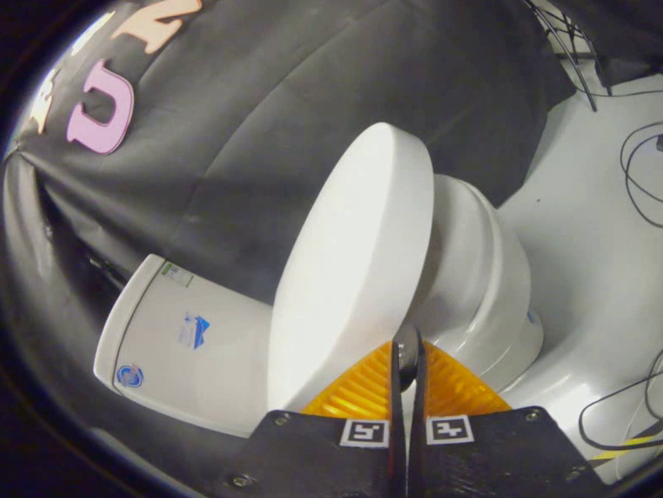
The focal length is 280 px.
(1) Depth reading at the pale floor seen at (600,265)? Write numbers in words.
Solution: Thirty centimetres
(2) Depth reading at the tank seen at (185,341)? Write numbers in words.
Solution: Forty centimetres
(3) Depth reading at the spot at pixel (262,60)? Write numbers in words.
Solution: Forty-seven centimetres
(4) Depth reading at the spot at pixel (193,198)? Write numbers in words.
Solution: Seventy-two centimetres
(5) Depth reading at the spot at pixel (295,103)? Write numbers in words.
Solution: Fifty-four centimetres
(6) Depth reading at the spot at pixel (536,58)? Write numbers in words.
Solution: Forty-three centimetres
(7) What's the straight distance from the tank seen at (185,341) over to the pale floor seen at (600,265)? Write numbers in words.
Solution: Seventy-two centimetres
(8) Estimate depth: the spot at pixel (560,386). Write numbers in words.
Solution: Twenty-four centimetres
